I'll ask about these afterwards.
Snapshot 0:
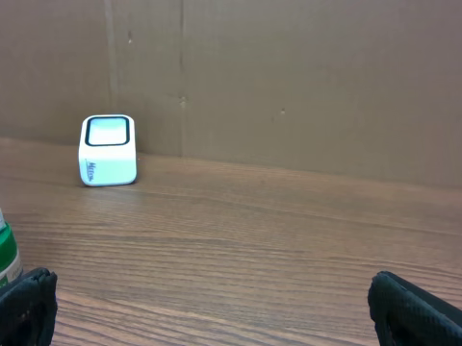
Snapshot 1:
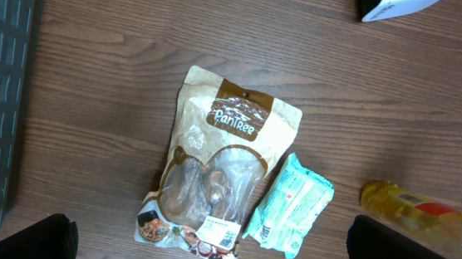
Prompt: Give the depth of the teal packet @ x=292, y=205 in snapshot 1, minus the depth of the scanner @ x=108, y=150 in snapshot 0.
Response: -167 millimetres

